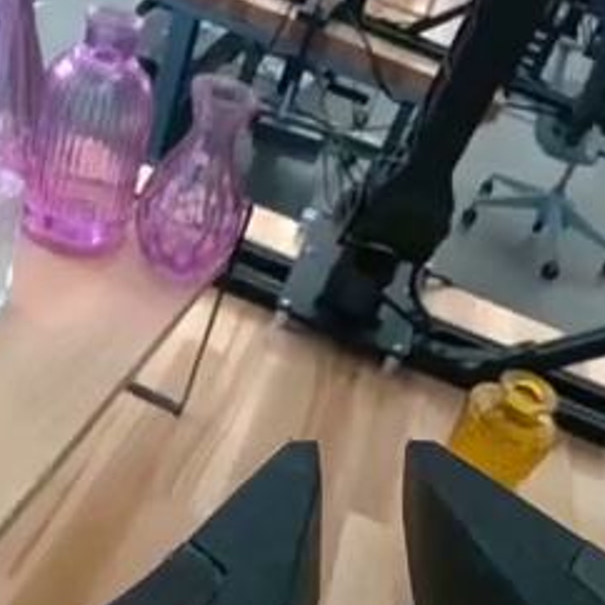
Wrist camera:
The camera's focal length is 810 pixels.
**Determine the length of the ribbed pink vase at x=96, y=118. I need it in centimetres. Use a full sentence.**
The real-world length of the ribbed pink vase at x=96, y=118 comes to approximately 13.1 centimeters.

**Compute the depth of the ribbed pink vase at x=96, y=118 in camera coordinates. I need it in centimetres. Use a full sentence.**
From the look of it, the ribbed pink vase at x=96, y=118 is 42.0 centimeters from the camera.

**Give me the width of the ribbed pink vase at x=96, y=118, please. I need it in centimetres. Use a full sentence.**
From the image, the width of the ribbed pink vase at x=96, y=118 is estimated at 5.5 centimeters.

